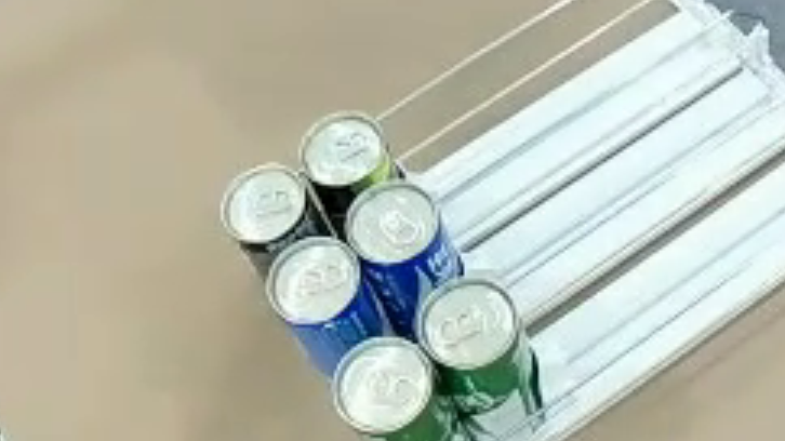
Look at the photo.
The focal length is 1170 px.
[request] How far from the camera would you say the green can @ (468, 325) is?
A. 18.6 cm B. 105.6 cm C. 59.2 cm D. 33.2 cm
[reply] C.
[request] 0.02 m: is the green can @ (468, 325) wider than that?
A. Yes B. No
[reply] A.
